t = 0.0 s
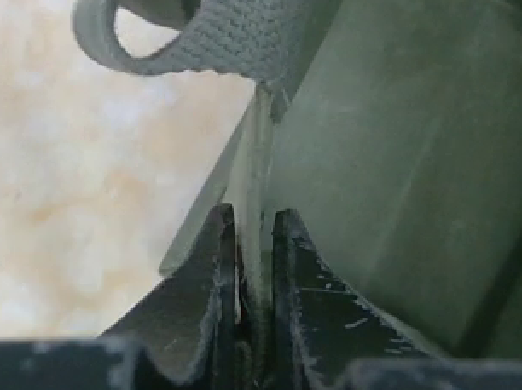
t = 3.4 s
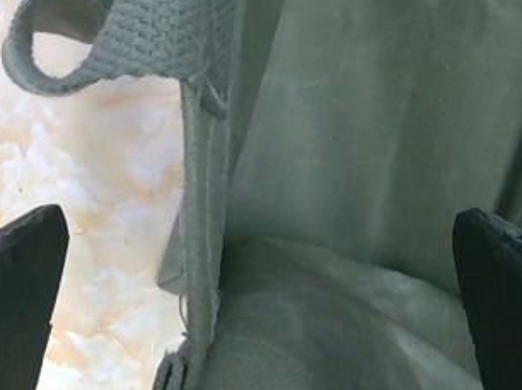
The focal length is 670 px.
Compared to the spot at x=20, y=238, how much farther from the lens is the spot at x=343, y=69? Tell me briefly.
Something like 26.6 cm.
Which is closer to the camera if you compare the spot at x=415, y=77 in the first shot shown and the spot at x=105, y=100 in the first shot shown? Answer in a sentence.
It looks like the spot at x=415, y=77 in the first shot shown is nearer.
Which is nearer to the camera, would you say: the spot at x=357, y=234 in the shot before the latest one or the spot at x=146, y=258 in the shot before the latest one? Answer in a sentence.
The spot at x=357, y=234 in the shot before the latest one is nearer.
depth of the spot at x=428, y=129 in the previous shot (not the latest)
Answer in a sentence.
Its depth is about 33.6 cm.
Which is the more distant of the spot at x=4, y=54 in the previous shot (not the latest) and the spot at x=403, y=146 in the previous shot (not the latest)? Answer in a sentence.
I think the spot at x=4, y=54 in the previous shot (not the latest).
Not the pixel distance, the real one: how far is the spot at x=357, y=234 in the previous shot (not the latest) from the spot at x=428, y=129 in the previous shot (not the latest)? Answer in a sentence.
I get 6.5 cm.
